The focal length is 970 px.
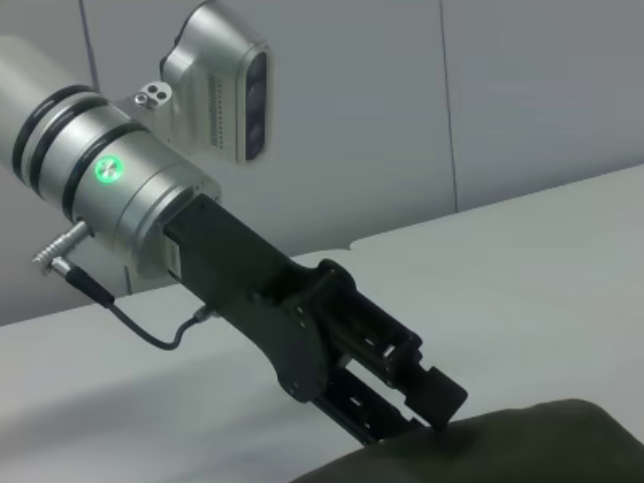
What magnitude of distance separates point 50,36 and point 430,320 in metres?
0.423

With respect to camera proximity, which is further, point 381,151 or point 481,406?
point 381,151

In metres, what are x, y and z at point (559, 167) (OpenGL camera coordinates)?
(0.278, 0.087, -1.162)

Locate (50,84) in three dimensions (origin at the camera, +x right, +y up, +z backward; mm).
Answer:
(-138, 80, -494)

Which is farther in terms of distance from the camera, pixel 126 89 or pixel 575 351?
pixel 126 89

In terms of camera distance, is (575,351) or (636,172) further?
(636,172)

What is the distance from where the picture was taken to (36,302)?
2.894 ft

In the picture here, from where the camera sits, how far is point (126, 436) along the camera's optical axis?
0.560m

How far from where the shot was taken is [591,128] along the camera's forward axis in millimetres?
1174

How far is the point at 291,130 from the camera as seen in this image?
986mm

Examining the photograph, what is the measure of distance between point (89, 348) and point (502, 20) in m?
0.609

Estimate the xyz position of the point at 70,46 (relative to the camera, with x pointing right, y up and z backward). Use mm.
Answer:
(-224, 174, -867)

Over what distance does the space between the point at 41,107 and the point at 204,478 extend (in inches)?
8.05

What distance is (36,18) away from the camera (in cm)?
85.0

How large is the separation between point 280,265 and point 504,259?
1.459 feet

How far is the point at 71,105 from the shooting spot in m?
0.488

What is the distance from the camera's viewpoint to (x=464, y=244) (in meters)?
0.919

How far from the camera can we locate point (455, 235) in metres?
0.967

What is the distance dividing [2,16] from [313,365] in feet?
1.783

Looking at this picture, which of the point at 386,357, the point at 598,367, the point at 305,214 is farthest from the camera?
the point at 305,214

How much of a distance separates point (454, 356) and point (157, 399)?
191 millimetres

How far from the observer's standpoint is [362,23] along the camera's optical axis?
1008mm

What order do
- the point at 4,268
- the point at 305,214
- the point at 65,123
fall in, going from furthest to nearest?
1. the point at 305,214
2. the point at 4,268
3. the point at 65,123
